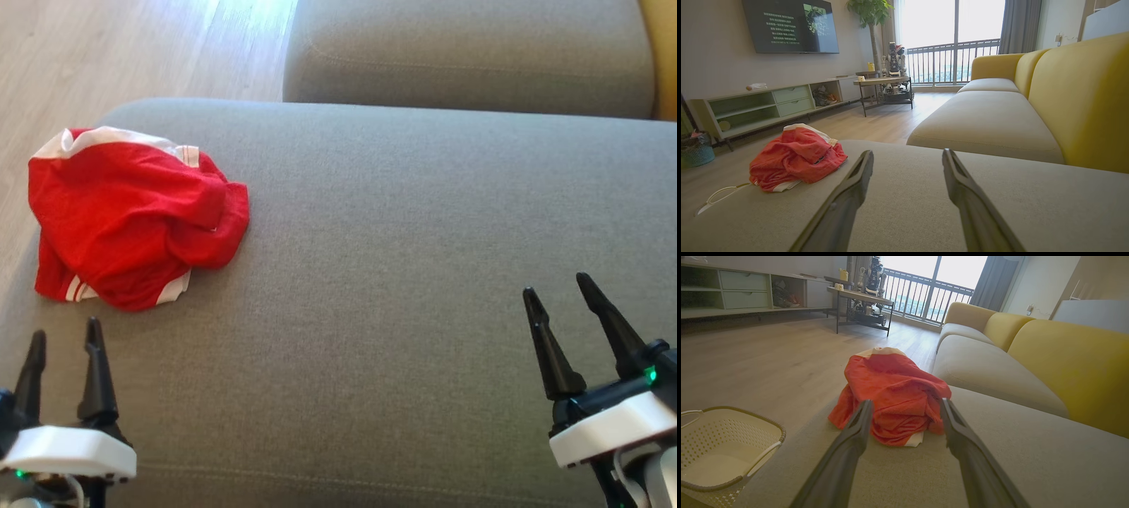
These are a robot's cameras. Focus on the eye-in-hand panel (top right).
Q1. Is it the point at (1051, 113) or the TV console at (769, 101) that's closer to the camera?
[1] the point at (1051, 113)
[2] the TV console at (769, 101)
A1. [1]

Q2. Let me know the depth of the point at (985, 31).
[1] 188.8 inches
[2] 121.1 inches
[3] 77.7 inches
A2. [2]

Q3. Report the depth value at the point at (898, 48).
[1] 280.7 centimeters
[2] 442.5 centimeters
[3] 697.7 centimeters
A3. [1]

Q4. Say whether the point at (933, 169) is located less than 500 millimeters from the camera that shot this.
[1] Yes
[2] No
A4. [1]

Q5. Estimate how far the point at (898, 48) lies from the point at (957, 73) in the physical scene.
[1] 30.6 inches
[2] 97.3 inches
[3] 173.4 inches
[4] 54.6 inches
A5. [4]

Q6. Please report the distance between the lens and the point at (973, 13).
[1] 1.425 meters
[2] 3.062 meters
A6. [2]

